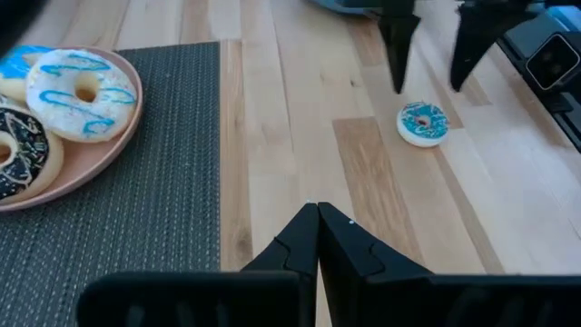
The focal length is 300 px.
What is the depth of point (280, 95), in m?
0.32
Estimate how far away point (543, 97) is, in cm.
31.5
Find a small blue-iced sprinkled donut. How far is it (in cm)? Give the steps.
Location: (422, 121)
Endpoints: (398, 116), (447, 132)
Size in pixels = sqrt((447 - 398)^2 + (132 - 116)^2) = 52 px
Actual size ≈ 4.7 cm
Distance from the camera = focal length * actual size / size in pixels = 300 * 4.7 / 52 = 27.1 cm
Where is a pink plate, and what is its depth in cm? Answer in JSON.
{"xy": [89, 157], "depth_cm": 27.0}
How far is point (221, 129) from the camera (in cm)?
29.7
